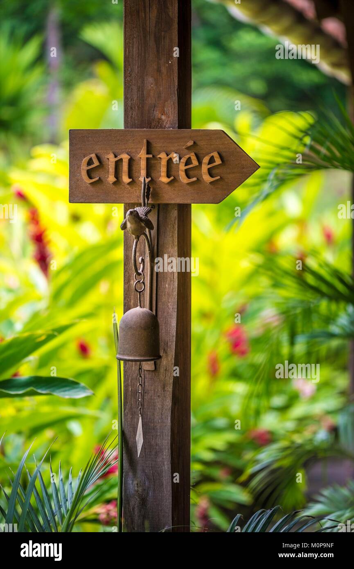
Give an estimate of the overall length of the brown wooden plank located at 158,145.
Around 1.2 feet.
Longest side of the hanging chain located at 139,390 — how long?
Around 0.3 feet.
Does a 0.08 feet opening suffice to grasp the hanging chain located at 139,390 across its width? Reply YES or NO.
YES.
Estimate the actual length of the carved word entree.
Around 0.9 feet.
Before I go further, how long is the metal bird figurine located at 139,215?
Around 0.3 feet.
